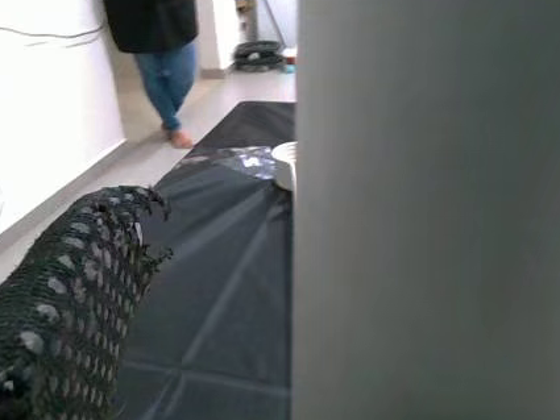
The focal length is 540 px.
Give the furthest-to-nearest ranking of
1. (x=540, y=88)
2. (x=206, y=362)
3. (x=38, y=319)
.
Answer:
1. (x=206, y=362)
2. (x=38, y=319)
3. (x=540, y=88)

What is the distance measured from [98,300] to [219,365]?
0.980ft

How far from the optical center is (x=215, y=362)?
361 mm

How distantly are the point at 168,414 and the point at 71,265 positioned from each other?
281 millimetres

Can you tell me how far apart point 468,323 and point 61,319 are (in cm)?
4.7

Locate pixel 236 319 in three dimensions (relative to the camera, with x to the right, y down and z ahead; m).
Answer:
(-0.032, 0.080, 0.399)

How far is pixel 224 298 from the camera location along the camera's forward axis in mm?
421

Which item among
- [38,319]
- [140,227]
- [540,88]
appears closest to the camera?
[540,88]

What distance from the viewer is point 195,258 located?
469 millimetres

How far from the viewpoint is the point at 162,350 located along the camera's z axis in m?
0.373

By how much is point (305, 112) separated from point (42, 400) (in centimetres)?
4.6

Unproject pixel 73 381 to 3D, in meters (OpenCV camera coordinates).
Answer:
(-0.026, 0.021, 0.068)

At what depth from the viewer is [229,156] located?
0.654 meters

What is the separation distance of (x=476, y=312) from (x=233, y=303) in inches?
14.88

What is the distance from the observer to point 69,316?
2.65 inches

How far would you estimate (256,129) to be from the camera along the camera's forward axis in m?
0.737

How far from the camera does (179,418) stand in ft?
1.059

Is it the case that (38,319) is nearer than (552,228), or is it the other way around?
(552,228)

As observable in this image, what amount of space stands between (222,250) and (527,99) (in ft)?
1.463

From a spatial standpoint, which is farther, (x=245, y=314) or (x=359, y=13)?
(x=245, y=314)

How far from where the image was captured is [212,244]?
1.595 ft

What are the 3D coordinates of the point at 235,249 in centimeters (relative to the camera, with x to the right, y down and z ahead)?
(-3.9, 3.4, 47.9)

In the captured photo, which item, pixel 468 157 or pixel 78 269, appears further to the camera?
pixel 78 269
